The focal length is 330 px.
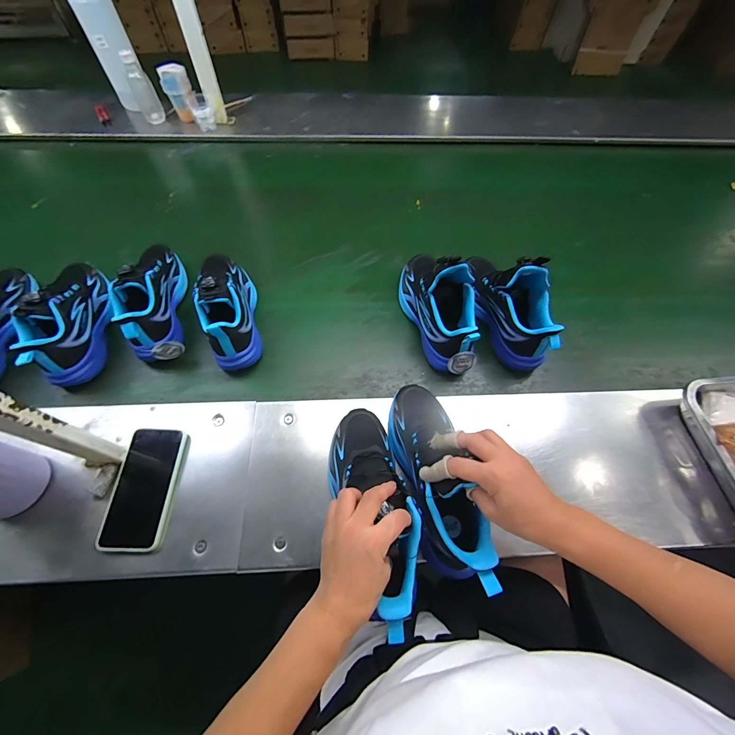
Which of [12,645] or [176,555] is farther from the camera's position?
[12,645]

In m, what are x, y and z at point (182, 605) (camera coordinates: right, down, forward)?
(-0.686, 0.882, 1.235)

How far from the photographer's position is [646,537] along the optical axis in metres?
0.470

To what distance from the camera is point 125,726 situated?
3.293 feet

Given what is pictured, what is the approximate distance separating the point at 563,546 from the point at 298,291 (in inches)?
23.58

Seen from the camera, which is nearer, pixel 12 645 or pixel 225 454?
pixel 225 454

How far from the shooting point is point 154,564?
434 mm

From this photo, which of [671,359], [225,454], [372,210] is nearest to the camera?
[225,454]

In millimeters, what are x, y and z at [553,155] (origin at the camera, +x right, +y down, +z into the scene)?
(526, -602, 946)

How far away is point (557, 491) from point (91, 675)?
146.6 centimetres

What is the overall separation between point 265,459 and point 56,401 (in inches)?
15.52

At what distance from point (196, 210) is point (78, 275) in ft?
1.138

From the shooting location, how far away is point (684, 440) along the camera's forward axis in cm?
55.2

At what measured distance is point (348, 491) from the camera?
0.357 m

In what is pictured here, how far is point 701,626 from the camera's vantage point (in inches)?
10.55

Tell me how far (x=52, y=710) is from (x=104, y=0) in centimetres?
186.2

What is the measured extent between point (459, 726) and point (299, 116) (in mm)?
1158

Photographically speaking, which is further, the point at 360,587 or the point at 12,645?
the point at 12,645

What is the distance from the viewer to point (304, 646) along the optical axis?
0.286 meters

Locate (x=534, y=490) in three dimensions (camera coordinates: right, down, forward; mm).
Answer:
(164, 120, 327)

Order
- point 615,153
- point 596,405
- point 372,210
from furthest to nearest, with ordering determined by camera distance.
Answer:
1. point 615,153
2. point 372,210
3. point 596,405

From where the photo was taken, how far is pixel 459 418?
1.799ft

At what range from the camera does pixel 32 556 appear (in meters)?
0.451
